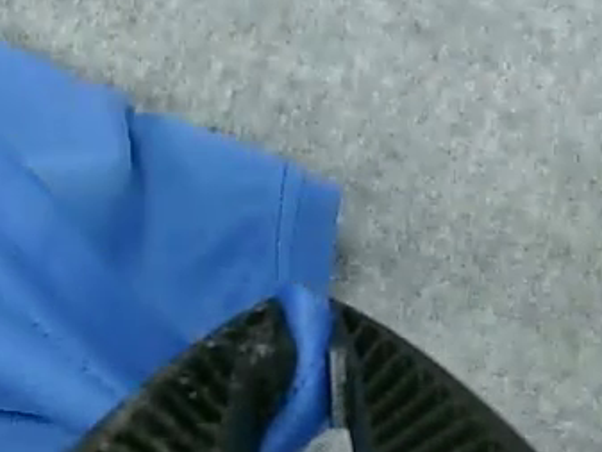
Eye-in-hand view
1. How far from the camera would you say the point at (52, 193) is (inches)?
approximately 11.1 in
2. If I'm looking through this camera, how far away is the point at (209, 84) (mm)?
approximately 326 mm
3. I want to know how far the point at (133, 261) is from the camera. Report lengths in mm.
approximately 293 mm
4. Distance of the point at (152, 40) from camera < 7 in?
no
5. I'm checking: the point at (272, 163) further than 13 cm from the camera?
yes
